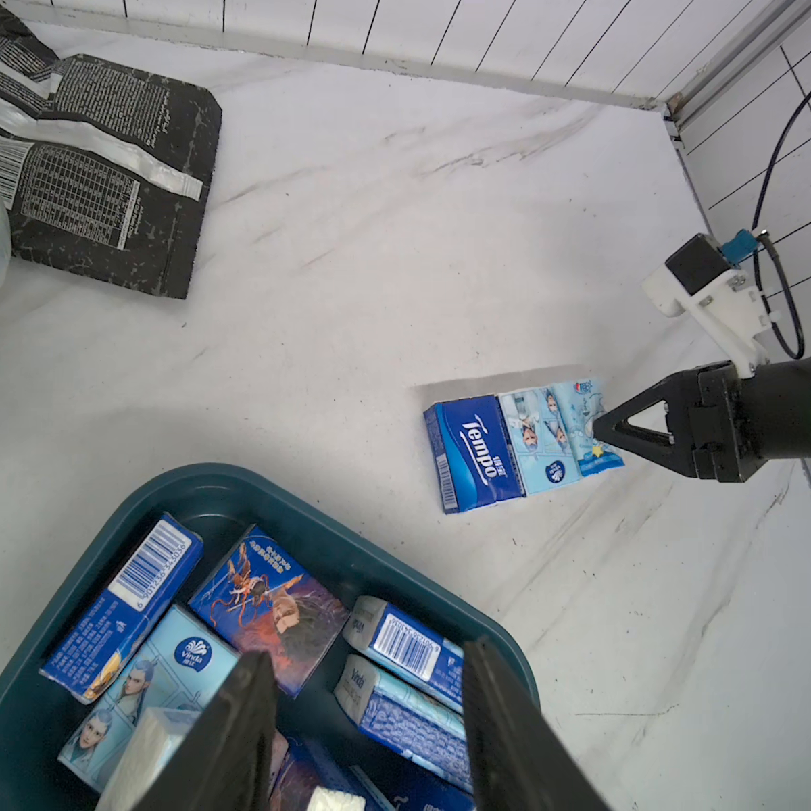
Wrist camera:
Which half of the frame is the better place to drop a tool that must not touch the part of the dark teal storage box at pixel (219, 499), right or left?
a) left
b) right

b

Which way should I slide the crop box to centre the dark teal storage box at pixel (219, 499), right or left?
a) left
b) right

a

